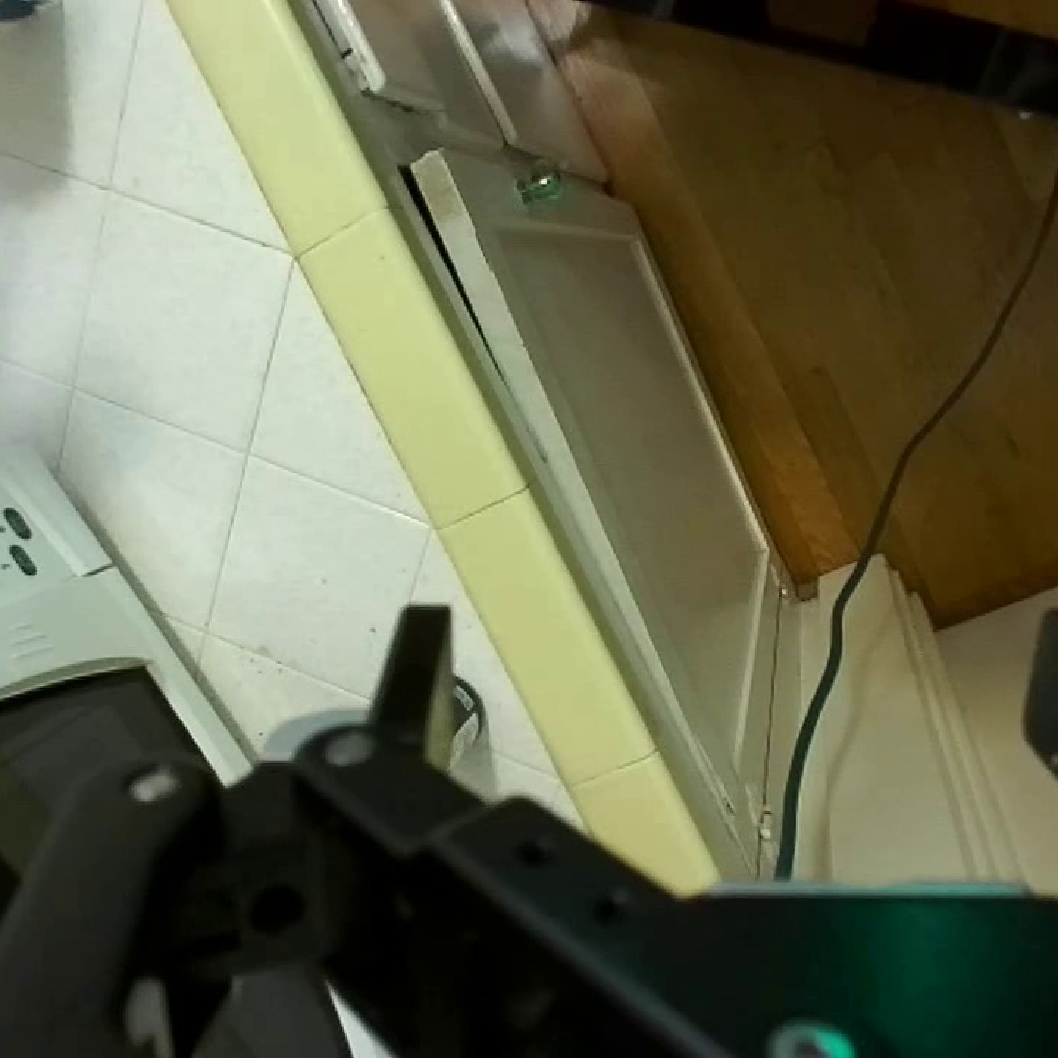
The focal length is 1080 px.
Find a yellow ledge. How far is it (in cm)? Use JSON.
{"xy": [234, 46], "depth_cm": 52.7}
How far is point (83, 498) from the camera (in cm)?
62.1
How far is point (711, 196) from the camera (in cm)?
133.7
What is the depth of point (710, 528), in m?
1.09
